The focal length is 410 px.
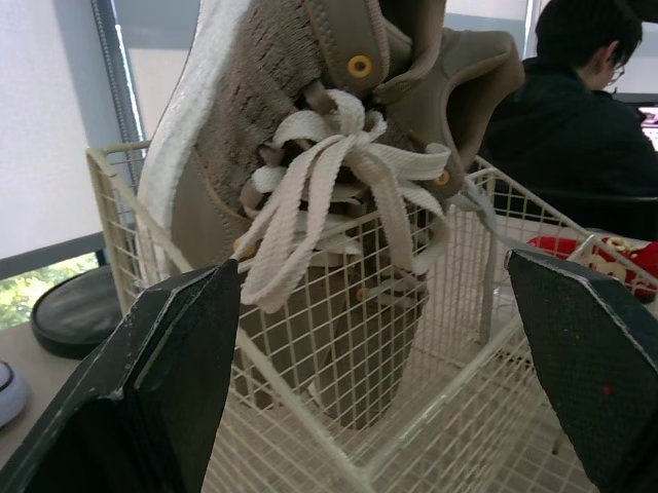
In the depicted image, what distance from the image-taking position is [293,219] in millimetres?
135

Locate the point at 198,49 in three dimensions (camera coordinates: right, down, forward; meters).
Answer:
(-0.052, -0.078, 0.159)

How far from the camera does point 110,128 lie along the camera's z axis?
607 mm

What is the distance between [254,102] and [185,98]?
0.035 m

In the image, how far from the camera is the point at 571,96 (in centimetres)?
87.5

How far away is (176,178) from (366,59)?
8.9 cm

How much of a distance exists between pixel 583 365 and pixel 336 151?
0.323 ft

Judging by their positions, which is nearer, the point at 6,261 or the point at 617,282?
the point at 617,282

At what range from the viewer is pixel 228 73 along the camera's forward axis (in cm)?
14.9

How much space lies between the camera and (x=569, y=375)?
0.245ft

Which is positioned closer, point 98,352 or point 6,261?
point 98,352

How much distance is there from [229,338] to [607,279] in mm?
76

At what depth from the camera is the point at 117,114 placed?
609mm

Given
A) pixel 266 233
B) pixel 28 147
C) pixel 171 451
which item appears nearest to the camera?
pixel 171 451

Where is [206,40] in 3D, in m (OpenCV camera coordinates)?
(-0.048, -0.080, 0.156)

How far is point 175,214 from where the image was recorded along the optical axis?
17.3cm

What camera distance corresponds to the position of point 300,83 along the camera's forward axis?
14.3 centimetres

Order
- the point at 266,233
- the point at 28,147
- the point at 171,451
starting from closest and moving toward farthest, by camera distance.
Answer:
the point at 171,451 < the point at 266,233 < the point at 28,147

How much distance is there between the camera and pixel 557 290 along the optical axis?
0.079 metres

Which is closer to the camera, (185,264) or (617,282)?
(617,282)

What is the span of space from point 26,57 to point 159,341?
630 mm

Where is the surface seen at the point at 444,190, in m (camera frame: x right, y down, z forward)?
(0.053, -0.026, 0.189)

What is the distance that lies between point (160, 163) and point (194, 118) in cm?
2.6
